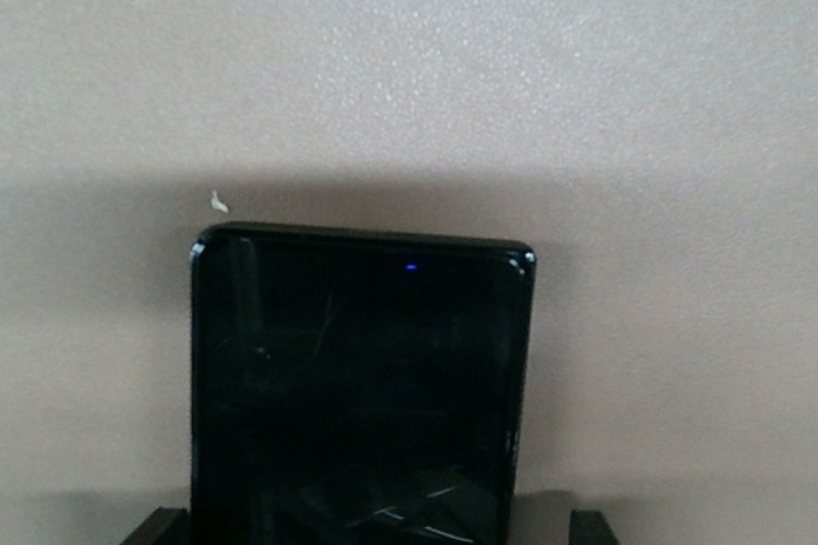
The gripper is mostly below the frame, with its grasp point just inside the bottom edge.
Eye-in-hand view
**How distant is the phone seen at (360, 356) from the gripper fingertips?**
Around 5.7 cm to the phone seen at (360, 356).

